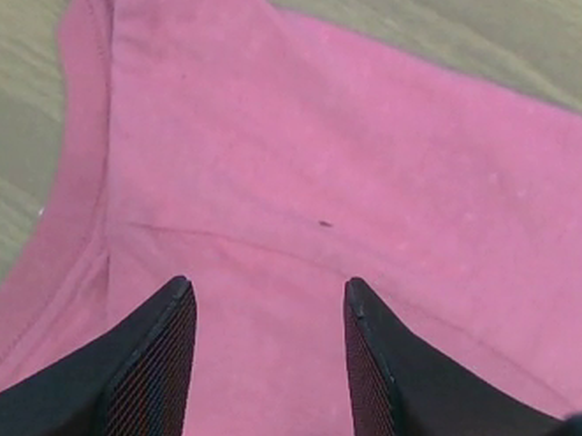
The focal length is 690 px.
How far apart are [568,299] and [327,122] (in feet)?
0.386

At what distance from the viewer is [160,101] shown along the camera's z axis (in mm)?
276

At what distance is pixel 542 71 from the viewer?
0.277 m

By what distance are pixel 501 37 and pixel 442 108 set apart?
0.127 feet

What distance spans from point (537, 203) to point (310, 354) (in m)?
0.107

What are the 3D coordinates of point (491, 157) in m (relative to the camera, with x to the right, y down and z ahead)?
(0.080, -0.024, 0.273)

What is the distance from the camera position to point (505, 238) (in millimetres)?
270

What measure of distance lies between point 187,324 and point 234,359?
0.452ft

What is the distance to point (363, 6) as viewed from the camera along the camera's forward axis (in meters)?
0.280

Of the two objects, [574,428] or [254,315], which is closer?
[574,428]

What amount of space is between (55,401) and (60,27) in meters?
0.231

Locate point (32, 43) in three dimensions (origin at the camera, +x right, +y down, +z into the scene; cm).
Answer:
(-10.6, -7.2, 28.0)

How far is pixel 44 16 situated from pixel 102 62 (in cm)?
3.1

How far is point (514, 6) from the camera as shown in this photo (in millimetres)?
279

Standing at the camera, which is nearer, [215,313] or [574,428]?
[574,428]

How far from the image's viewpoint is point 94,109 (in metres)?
0.278

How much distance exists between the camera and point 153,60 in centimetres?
27.7

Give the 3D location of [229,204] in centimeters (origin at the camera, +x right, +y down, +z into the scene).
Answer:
(-2.4, -0.5, 27.3)

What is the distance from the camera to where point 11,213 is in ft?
0.901

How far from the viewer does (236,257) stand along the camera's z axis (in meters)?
0.272

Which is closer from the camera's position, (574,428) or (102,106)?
(574,428)
